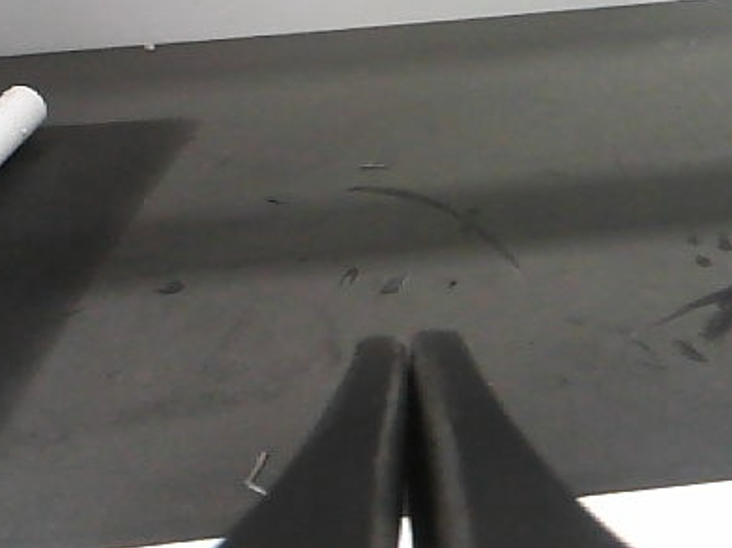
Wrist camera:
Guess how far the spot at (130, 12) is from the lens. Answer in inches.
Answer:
roughly 37.9 in
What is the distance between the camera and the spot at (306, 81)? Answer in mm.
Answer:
roughly 836 mm
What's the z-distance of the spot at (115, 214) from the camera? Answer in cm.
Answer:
roughly 62.7 cm
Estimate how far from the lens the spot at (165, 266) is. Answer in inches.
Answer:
roughly 22.0 in
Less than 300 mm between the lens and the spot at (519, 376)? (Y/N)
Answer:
N
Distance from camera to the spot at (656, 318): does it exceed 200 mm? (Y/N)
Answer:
Y
